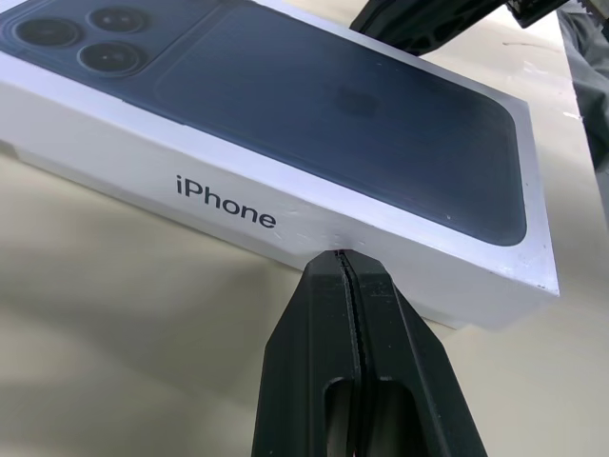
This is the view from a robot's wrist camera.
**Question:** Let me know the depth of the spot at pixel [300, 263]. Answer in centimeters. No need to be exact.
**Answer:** 11

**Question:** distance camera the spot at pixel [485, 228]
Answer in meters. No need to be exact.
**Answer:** 0.10

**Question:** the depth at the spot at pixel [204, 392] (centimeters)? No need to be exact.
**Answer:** 10

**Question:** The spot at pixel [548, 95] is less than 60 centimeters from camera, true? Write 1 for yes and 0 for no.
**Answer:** 1

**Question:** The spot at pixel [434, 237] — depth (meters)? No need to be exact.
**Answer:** 0.09

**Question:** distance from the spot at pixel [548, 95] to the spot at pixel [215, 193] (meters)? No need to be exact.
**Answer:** 0.30

